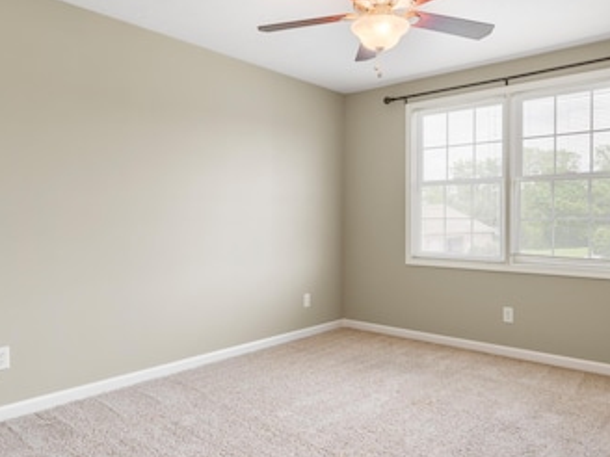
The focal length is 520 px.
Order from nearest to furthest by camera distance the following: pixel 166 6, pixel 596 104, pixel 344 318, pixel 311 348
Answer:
pixel 166 6
pixel 596 104
pixel 311 348
pixel 344 318

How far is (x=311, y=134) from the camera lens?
16.5 ft

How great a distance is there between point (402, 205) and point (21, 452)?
3.56 metres

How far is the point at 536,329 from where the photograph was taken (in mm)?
4158

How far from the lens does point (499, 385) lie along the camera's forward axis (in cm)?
360

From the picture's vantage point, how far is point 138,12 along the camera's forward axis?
3.39m

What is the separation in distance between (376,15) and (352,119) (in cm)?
289

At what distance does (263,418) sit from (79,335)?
1.30m

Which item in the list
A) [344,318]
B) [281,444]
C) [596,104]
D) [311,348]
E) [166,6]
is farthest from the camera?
[344,318]

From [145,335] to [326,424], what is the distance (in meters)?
1.50

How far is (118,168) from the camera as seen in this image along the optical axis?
140 inches

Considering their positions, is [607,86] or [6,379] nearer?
[6,379]

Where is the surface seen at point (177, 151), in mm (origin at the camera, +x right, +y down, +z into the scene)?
(-942, -575, 3903)

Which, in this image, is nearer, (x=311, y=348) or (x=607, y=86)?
(x=607, y=86)

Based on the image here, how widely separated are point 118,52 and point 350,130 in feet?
8.32

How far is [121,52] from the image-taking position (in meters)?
3.54

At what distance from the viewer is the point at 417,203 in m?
4.92

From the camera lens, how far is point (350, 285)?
5.41 meters

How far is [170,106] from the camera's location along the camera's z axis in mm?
3843

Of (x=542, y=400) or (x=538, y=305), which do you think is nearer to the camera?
(x=542, y=400)

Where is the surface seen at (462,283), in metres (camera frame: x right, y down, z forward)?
(1.38, 0.48, 4.59)

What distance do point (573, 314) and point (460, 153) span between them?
1.63m

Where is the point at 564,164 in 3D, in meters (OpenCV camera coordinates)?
(2.02, -0.50, 4.03)
